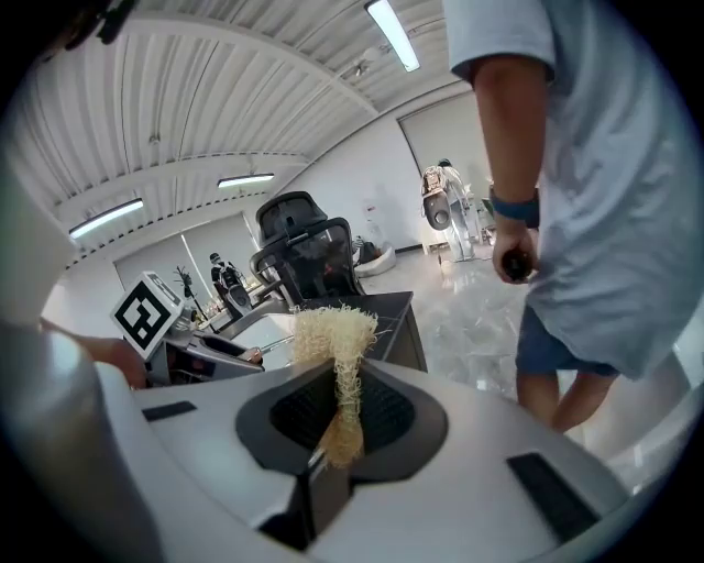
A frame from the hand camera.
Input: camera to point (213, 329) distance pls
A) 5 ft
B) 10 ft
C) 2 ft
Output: B
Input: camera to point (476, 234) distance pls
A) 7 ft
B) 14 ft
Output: A
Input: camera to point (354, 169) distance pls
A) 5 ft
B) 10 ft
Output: B
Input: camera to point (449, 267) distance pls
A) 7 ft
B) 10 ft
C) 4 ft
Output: A
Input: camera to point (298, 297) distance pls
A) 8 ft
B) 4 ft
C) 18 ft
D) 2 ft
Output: D
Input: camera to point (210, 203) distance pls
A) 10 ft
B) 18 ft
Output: A
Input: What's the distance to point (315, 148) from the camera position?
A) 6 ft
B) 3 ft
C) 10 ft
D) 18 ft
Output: C
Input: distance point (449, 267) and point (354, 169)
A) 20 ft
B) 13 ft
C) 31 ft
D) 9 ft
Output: D
